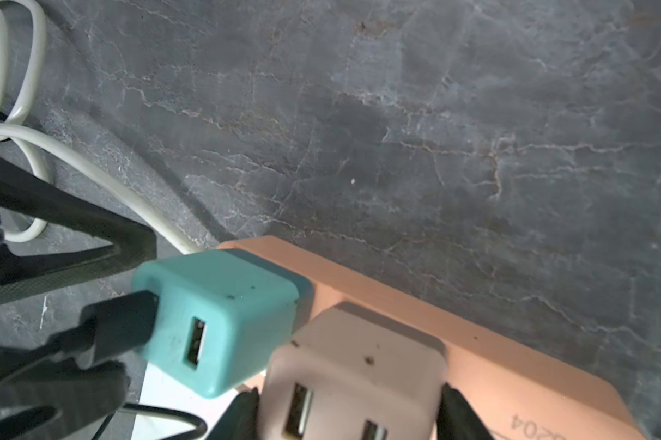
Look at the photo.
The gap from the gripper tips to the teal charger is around 4 cm.
